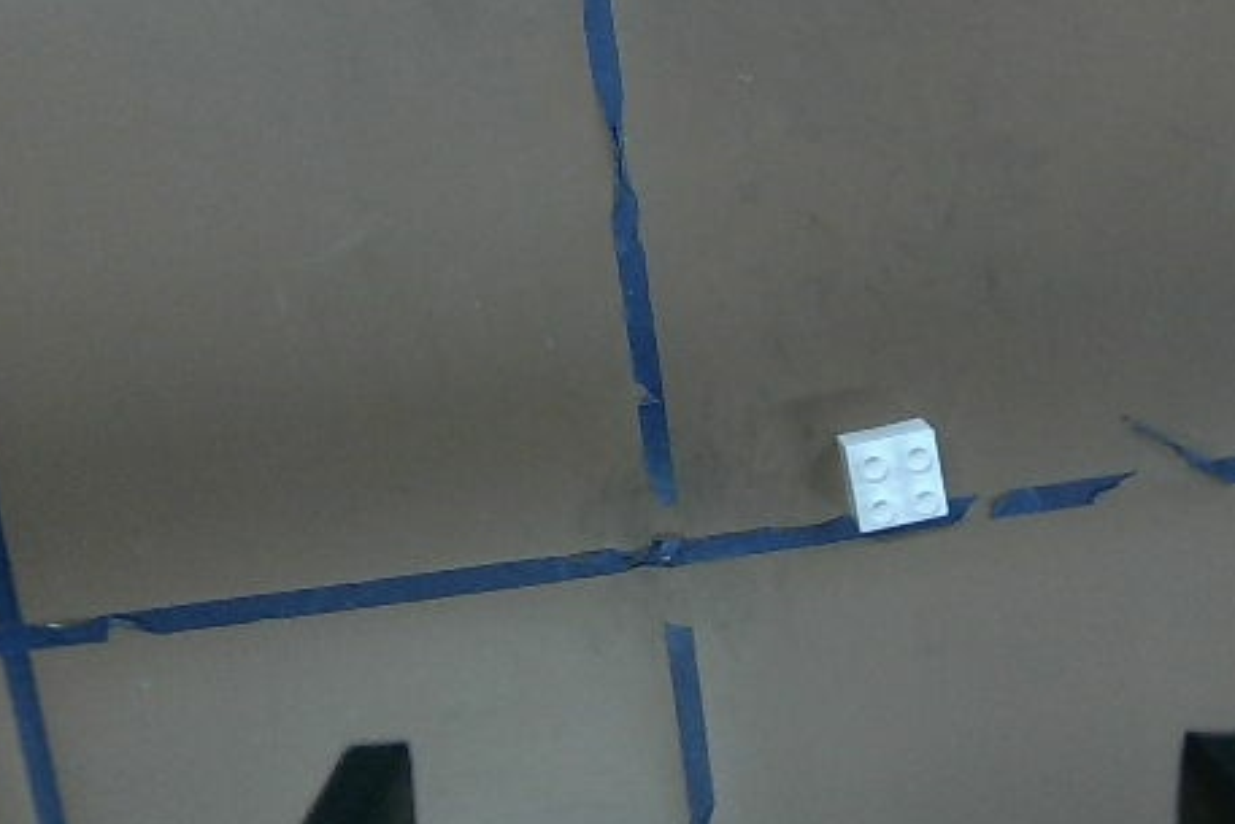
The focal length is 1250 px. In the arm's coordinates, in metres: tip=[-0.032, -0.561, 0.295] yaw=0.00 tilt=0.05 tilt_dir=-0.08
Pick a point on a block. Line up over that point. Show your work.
Block: pixel (893, 466)
Going straight down, the gripper lands at: (694, 400)
Error right in the picture ≈ 0.068 m
Error up in the picture ≈ -0.022 m
Picture right, in the arm's axes = (cos(yaw), sin(yaw)) = (cos(0.00), sin(0.00)) = (1.000, 0.000)
Picture up, in the arm's axes = (-sin(yaw), cos(yaw)) = (0.000, 1.000)
Move = error right · picture right + error up · picture up = 0.068 · (1.000, 0.000) + (-0.022) · (0.000, 1.000) = (0.068, -0.022) m
Target = tip + move = (-0.032, -0.561) + (0.068, -0.022) = (0.036, -0.583) m
Distance to move = √(0.068² + (-0.022)²) = 0.071 m
Already lined up (within 0.02 m)? 0.071 ≥ 0.02, so no
